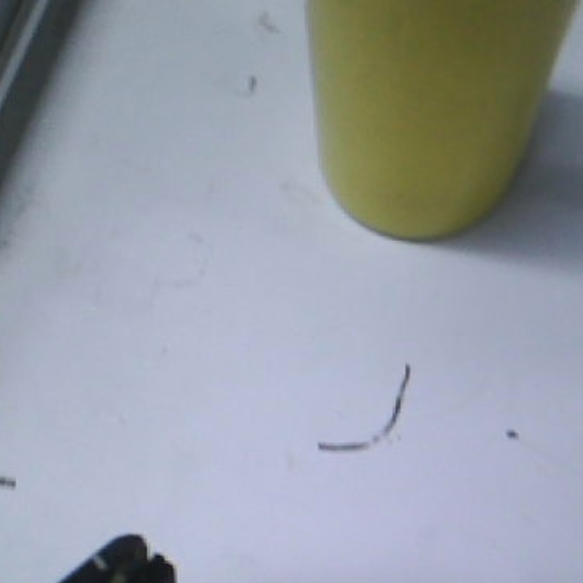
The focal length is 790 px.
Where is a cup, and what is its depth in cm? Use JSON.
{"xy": [430, 88], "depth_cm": 17.9}
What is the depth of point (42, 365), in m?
0.23
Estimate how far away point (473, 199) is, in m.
0.23
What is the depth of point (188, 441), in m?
0.23
